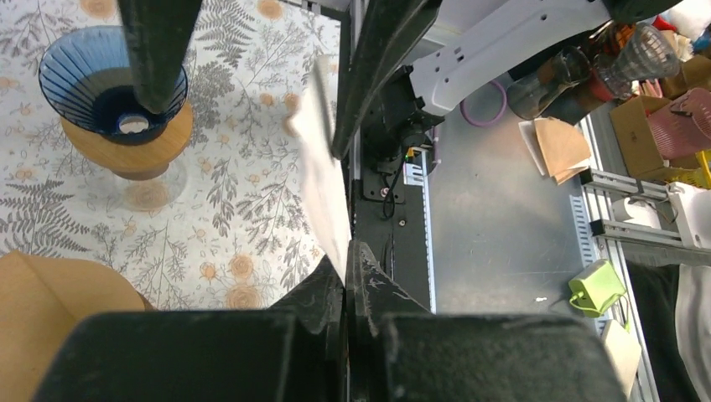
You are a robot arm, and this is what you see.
Given point column 244, row 156 and point column 626, row 136, return the one closer to the camera.
Answer:
point column 244, row 156
From this vantage point, how far off is point column 384, row 253?
Answer:
52cm
Point column 184, row 250 vs point column 655, row 339: is the first one farther from the camera? Yes or no?
Answer:
no
At what distance from the camera does point column 686, row 207 appear?
Answer:
79cm
What distance is point column 520, row 255 from the camera at?
Answer:
63cm
I want to know how far point column 626, row 136 is from point column 520, row 255.
Answer:
235cm
Tell me the distance between point column 686, row 207 and point column 244, row 156.
Answer:
93cm
